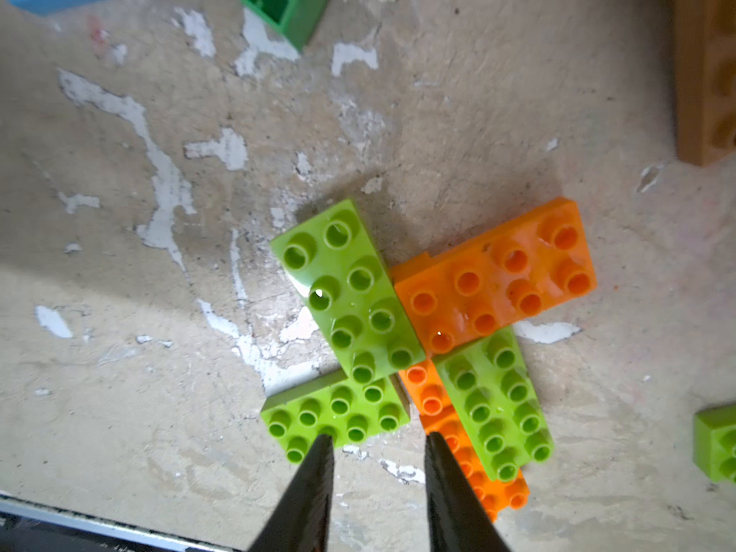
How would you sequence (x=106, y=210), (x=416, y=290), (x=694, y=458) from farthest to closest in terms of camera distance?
(x=694, y=458) > (x=106, y=210) > (x=416, y=290)

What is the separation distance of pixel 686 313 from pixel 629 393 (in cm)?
4.1

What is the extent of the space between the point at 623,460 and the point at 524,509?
2.23 inches

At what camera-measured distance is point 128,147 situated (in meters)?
0.119

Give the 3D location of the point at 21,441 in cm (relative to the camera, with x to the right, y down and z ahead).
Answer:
(-18.9, 8.4, 17.5)

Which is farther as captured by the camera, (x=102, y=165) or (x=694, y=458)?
(x=694, y=458)

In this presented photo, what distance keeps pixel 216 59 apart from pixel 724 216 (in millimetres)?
191

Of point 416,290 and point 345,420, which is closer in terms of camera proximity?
point 416,290

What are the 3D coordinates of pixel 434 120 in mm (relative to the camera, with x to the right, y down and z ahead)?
(23, -51, 108)

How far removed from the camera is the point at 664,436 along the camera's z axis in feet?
0.484

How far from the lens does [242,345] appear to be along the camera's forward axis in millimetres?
145

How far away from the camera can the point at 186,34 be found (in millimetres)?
105

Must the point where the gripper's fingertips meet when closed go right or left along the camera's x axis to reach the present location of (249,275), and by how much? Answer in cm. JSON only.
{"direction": "left", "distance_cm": 5.4}

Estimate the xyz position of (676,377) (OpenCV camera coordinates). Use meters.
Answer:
(0.139, 0.043, 0.136)

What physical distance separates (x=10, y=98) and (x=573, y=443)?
272mm

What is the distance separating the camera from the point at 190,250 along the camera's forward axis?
13.1 cm

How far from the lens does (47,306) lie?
0.145 m

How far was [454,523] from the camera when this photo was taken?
63mm

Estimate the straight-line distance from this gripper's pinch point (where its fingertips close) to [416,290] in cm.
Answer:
4.9

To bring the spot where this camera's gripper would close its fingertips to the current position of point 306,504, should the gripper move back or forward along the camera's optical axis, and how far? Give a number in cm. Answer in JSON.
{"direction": "back", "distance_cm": 2.7}

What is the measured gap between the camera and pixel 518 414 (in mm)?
123

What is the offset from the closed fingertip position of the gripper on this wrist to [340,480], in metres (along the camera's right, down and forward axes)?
(-0.018, 0.054, 0.076)

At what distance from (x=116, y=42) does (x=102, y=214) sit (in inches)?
2.32

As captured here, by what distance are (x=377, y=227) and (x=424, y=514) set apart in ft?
0.513

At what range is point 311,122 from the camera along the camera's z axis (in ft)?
0.366

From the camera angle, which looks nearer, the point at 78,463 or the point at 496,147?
the point at 496,147

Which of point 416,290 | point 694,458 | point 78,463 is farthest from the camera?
point 78,463
